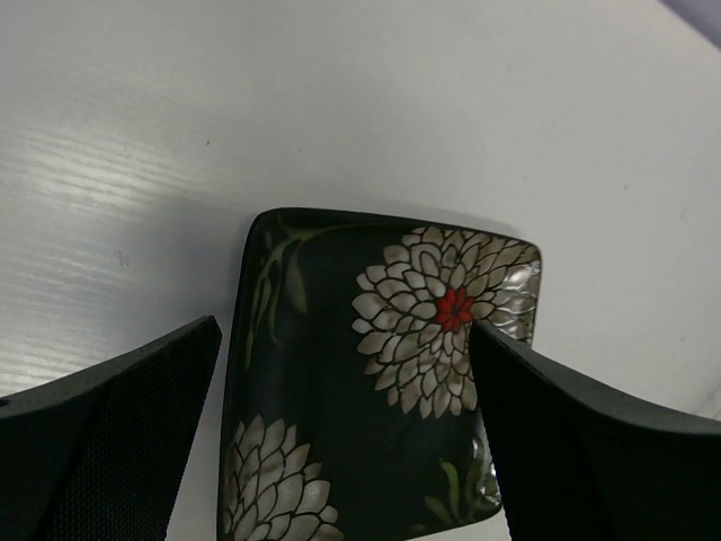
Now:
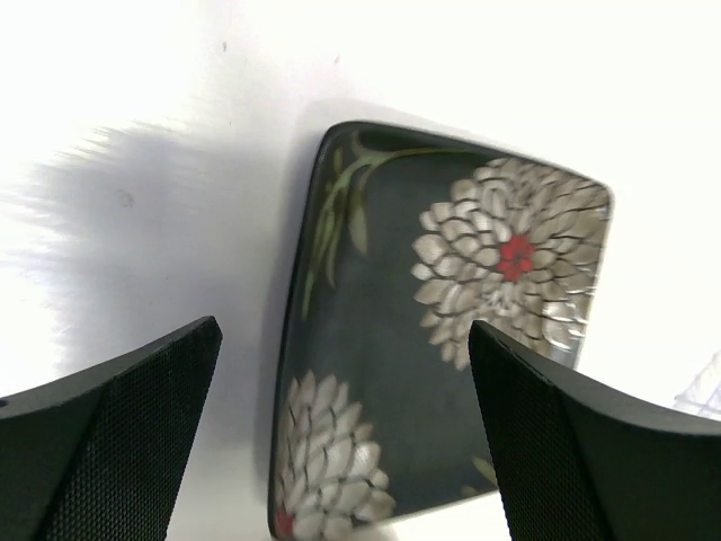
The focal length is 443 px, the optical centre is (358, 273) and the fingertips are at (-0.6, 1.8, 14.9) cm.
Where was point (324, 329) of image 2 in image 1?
[268, 378]
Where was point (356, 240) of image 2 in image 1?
[296, 302]
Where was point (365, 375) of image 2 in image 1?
[312, 419]
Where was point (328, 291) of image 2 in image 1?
[270, 346]
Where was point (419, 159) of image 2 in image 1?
[346, 232]
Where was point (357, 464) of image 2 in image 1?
[307, 499]
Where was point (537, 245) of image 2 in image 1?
[475, 298]
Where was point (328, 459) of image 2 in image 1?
[278, 494]
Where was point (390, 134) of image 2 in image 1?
[314, 216]
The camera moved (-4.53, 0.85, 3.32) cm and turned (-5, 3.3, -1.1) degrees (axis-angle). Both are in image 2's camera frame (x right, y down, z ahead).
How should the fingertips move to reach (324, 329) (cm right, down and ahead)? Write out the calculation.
Match in image 1: (268, 378)
Lens distortion: small
Without the rotation = (268, 378) rotated by (5, -3.3, 1.1) degrees = (241, 337)
Shift in x = 241 - 324 = -83 px
Pixels from centre = 241 - 358 = -117 px
Depth = (focal length * move right - pixels from centre * move ahead) / shift = (443 * (-4.53) - (-117) * 3.32) / (-83) = (-2006.79 - (-388.44)) / (-83) = -1618.35 / (-83) = 19.5 cm
Right of the camera = (x - centre x) * depth / focal length = (324 - 358) * 19.5 / 443 = -1.5 cm
Down from the camera = (y - centre y) * depth / focal length = (329 - 273) * 19.5 / 443 = 2.5 cm
Offset = (right, down, depth) - fingertips = (-1.5, 2.5, 19.5) - (-0.6, 1.8, 14.9) = (-0.9, 0.7, 4.6) cm
Between the fingers? no
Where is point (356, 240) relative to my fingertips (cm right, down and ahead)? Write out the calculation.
Match in image 1: (296, 302)
Lens distortion: small
Without the rotation = (296, 302) rotated by (5, -3.3, 1.1) degrees = (270, 262)
Shift in x = 270 - 356 = -86 px
Pixels from centre = 270 - 358 = -88 px
Depth = (focal length * move right - pixels from centre * move ahead) / shift = (443 * (-4.53) - (-88) * 3.32) / (-86) = (-2006.79 - (-292.16)) / (-86) = -1714.63 / (-86) = 19.9 cm
Right of the camera = (x - centre x) * depth / focal length = (356 - 358) * 19.9 / 443 = -0.1 cm
Down from the camera = (y - centre y) * depth / focal length = (240 - 273) * 19.9 / 443 = -1.5 cm
Offset = (right, down, depth) - fingertips = (-0.1, -1.5, 19.9) - (-0.6, 1.8, 14.9) = (0.5, -3.3, 5.0) cm
Between the fingers? no
